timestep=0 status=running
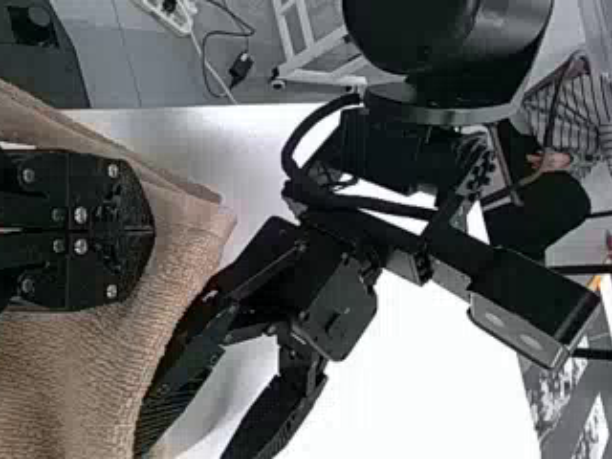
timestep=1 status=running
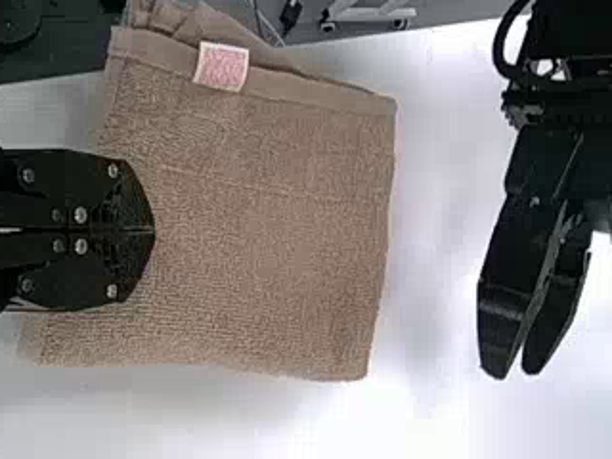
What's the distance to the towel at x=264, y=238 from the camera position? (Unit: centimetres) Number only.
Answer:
24.9
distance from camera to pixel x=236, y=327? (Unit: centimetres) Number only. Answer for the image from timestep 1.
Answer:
23.0
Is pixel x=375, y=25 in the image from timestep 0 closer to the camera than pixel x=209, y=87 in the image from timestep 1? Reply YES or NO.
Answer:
YES
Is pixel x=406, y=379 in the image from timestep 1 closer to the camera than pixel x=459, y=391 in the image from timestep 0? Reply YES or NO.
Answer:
YES
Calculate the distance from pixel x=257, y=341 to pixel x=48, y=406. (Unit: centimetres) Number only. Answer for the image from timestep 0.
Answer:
15.4
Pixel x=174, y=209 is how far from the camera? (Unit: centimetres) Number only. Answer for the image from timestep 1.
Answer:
21.9
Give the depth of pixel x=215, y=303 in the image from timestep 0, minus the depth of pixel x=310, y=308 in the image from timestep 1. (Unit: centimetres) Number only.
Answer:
-7.1
